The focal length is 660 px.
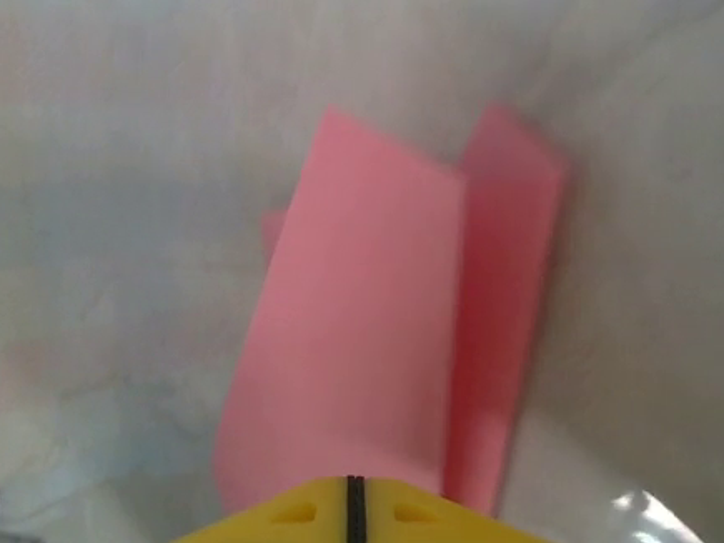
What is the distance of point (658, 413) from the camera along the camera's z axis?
9.4 cm

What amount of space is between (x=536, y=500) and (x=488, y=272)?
0.04m

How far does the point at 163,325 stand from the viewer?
194mm

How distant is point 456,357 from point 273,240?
5.6 cm

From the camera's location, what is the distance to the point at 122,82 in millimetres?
191

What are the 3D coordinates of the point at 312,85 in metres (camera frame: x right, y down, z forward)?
(-0.010, -0.038, 0.134)

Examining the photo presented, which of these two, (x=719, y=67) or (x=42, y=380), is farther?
(x=42, y=380)

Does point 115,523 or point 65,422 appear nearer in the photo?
point 115,523

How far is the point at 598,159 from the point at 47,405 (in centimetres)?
26.4

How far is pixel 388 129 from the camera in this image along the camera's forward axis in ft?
0.40

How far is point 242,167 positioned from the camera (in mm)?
155

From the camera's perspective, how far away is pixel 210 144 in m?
0.16

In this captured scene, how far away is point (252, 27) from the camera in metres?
0.14

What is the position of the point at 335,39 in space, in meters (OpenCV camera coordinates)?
(-0.005, -0.046, 0.128)

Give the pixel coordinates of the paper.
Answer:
(371, 315)

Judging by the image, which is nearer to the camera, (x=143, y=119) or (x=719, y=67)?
(x=719, y=67)

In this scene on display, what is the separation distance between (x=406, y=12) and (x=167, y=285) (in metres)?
0.11

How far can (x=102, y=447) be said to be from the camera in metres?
0.24
